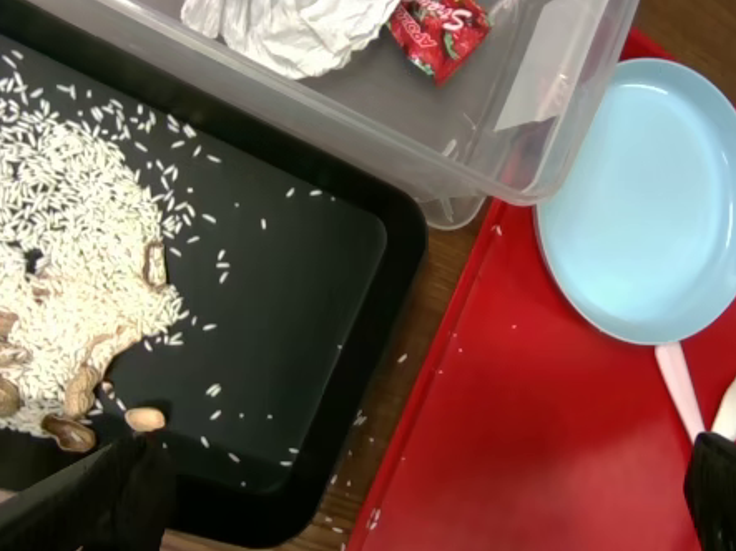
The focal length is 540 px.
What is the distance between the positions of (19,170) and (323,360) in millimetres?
170

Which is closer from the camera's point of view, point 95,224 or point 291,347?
point 95,224

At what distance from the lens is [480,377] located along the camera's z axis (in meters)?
0.33

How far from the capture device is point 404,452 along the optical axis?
12.46 inches

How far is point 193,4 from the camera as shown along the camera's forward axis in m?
0.27

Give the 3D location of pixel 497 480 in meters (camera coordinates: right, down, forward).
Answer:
(0.082, 0.129, 0.332)

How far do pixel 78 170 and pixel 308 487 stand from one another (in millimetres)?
192

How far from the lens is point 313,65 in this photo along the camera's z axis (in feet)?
0.92

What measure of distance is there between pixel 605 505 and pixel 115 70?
387 mm

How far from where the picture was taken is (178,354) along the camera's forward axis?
28.6cm

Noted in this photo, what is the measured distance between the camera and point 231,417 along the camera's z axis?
0.963 feet

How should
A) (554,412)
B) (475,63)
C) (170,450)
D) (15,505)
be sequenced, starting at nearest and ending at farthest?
(15,505)
(170,450)
(475,63)
(554,412)

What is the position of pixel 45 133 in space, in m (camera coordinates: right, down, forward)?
(-0.149, -0.066, 0.268)

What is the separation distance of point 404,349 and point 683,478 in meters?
0.24

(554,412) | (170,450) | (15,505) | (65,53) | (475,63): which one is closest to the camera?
(15,505)

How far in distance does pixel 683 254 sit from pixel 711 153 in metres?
0.07

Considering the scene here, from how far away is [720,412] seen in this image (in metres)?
0.37

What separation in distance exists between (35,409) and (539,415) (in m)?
0.27

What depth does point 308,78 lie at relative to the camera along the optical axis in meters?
0.29

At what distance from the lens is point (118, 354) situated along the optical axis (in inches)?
10.95

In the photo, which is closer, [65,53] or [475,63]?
[65,53]

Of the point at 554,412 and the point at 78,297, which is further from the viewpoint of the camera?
the point at 554,412

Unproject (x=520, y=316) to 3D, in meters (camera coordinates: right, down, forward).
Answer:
(0.096, 0.026, 0.330)
